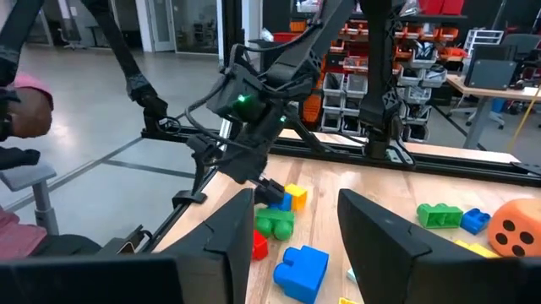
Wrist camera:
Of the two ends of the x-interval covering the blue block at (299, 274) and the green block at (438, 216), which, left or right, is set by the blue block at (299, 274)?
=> Left.
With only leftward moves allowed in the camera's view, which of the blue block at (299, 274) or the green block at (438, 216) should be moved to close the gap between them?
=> The green block.
